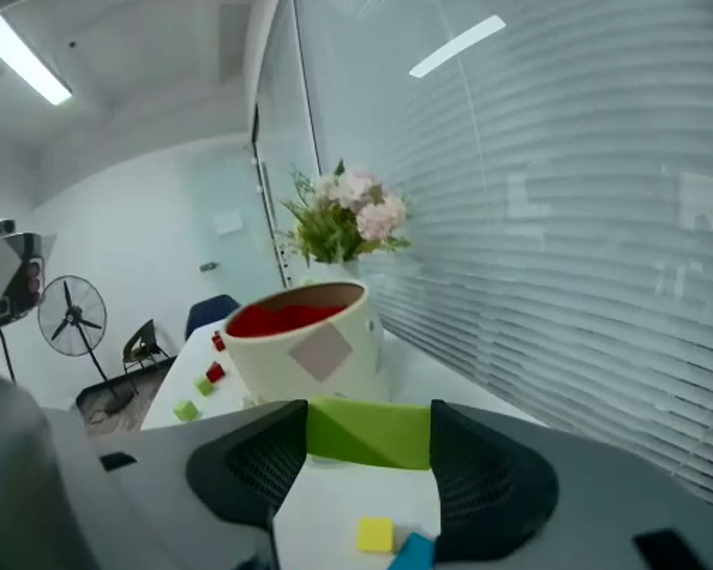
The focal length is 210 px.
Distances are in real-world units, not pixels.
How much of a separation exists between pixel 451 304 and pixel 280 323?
1.001ft

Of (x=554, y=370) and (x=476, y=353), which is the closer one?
(x=554, y=370)

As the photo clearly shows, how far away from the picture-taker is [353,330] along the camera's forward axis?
19.5 cm

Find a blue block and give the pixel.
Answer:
(404, 567)

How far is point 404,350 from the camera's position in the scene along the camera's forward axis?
42.0cm

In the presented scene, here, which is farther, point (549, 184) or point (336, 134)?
point (336, 134)

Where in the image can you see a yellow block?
[373,535]

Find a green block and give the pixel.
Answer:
(363, 431)

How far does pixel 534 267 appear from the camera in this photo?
0.228 m

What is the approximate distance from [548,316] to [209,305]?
167.2 centimetres

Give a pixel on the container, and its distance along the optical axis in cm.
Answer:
[304, 339], 16.8 cm

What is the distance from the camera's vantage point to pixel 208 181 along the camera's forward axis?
6.823 ft

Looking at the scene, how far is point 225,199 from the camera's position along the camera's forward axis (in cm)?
219.9

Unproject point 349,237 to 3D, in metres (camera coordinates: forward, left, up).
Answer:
(0.315, 0.011, 0.070)

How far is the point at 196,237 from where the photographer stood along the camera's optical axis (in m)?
2.130

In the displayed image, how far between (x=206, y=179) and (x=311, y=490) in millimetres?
2904

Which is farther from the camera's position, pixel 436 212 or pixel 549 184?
pixel 436 212

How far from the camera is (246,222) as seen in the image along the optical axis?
234.6 centimetres

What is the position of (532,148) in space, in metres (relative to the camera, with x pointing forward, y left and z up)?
(0.185, -0.207, 0.167)

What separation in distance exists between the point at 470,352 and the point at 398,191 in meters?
0.353

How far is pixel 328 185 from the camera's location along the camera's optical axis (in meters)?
0.298
